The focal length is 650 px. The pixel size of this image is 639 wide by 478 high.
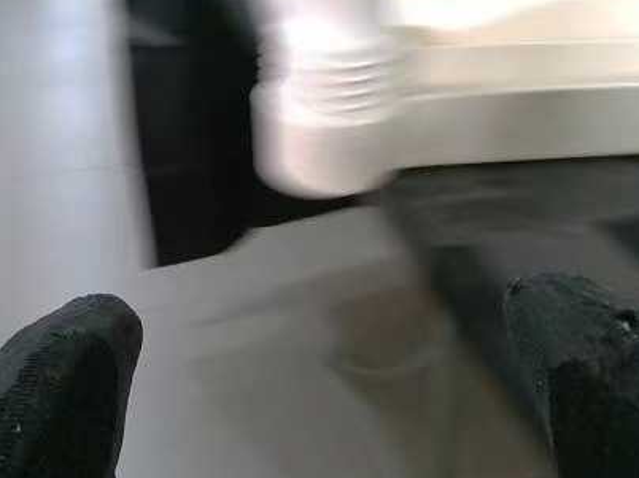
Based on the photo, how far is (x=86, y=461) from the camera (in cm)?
7.2

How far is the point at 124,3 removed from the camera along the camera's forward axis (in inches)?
31.25

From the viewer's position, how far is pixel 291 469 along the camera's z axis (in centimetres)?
91.6

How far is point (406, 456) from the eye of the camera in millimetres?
933

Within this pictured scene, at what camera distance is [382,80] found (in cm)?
26.9

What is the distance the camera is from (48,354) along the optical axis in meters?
0.075

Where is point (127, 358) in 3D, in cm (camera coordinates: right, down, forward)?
(-2.7, 1.7, 8.9)

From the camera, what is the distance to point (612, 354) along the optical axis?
7.7 cm

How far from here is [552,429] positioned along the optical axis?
0.084 metres

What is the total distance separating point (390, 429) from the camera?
3.161 feet
